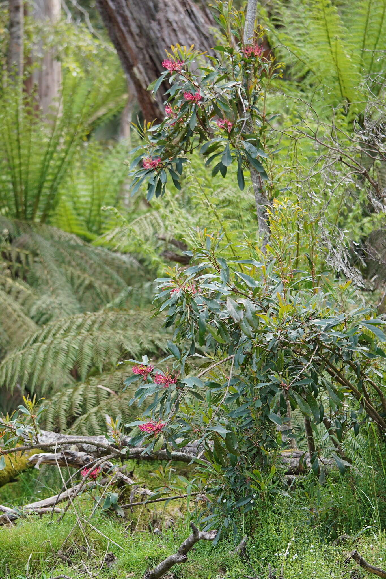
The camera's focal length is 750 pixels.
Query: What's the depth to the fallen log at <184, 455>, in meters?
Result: I'd say 2.77 metres.
